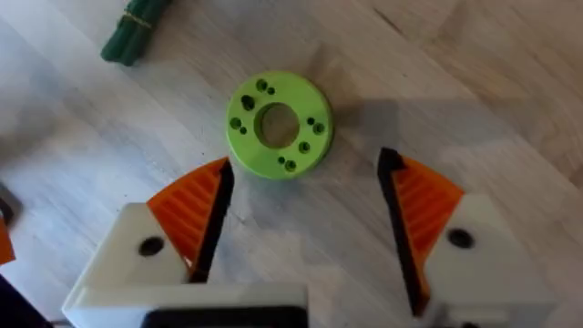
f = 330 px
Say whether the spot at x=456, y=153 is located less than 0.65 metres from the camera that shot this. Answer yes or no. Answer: yes
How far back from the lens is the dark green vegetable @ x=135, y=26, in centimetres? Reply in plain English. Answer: The camera sees the dark green vegetable @ x=135, y=26 at a depth of 29.5 centimetres.
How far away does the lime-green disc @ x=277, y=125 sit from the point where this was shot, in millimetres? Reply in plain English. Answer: The lime-green disc @ x=277, y=125 is at a depth of 299 millimetres.
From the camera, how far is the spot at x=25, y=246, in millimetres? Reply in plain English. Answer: From where the picture was taken, the spot at x=25, y=246 is about 345 millimetres away.
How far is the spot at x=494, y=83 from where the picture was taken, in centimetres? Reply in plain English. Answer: The distance from the camera to the spot at x=494, y=83 is 27.8 centimetres.
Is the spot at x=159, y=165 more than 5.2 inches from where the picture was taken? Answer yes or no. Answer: yes
